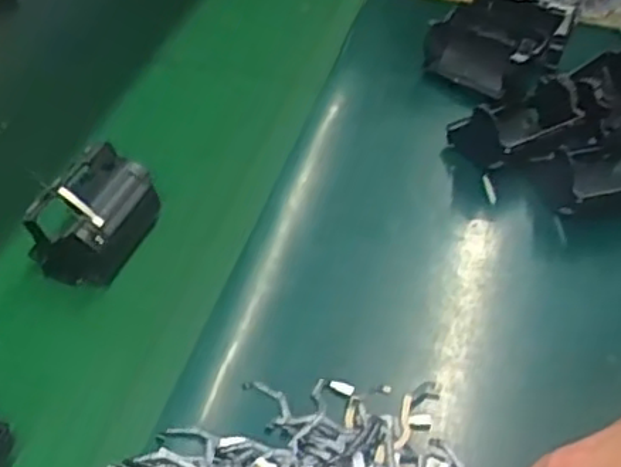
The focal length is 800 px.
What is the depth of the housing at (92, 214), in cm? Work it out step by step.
Edge pixels: (133, 160), (44, 275)
Actual span ~ 8.0 cm
Span in pixels = sqrt((133 - 44)**2 + (275 - 160)**2) = 145 px
Distance from the camera = focal length * actual span / span in pixels = 800 * 8.0 / 145 = 44.1 cm
